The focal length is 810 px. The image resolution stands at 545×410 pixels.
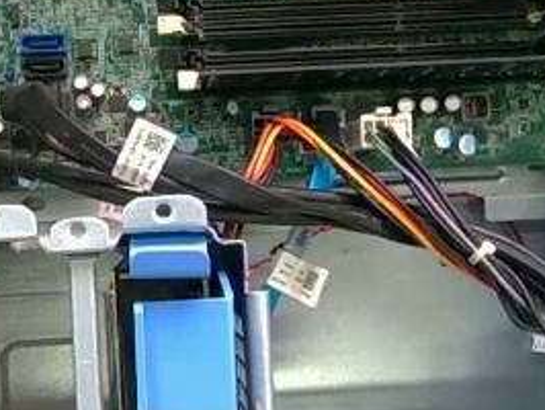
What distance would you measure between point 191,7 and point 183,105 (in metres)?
0.036

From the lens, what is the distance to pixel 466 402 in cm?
34.4

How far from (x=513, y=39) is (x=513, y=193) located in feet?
0.197

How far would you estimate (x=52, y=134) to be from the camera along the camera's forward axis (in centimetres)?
24.9

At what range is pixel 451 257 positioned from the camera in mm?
270

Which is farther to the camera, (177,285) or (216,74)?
(216,74)

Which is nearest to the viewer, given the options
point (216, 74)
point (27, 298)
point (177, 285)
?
point (177, 285)

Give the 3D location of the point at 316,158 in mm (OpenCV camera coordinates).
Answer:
(14, -16, 285)

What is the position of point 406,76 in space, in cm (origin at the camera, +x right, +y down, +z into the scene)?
(4.8, -4.7, 30.9)

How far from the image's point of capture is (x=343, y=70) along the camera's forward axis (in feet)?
0.953

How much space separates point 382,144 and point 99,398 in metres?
0.154

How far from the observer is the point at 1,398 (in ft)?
1.017

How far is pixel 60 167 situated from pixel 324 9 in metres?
0.124

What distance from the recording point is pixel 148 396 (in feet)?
0.544

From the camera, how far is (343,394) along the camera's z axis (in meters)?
0.336

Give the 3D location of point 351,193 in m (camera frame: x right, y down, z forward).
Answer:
(0.025, -0.004, 0.275)

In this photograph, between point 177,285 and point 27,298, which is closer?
point 177,285

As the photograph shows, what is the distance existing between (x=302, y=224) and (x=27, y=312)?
0.402 ft

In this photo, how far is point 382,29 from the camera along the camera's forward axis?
0.316m

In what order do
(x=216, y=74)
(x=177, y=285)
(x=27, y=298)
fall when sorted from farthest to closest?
(x=27, y=298), (x=216, y=74), (x=177, y=285)

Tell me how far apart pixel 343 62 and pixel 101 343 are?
0.176m

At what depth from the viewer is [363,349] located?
338mm
